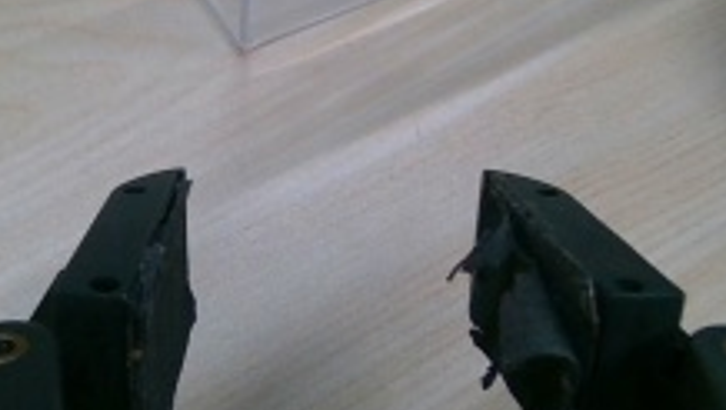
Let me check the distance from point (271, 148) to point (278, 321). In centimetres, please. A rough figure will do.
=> 4
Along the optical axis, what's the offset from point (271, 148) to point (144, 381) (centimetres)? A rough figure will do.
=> -8
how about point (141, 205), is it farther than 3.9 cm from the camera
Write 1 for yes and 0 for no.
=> 1
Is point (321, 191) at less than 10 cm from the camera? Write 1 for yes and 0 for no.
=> 0
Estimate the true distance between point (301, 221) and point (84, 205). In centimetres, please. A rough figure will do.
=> 4
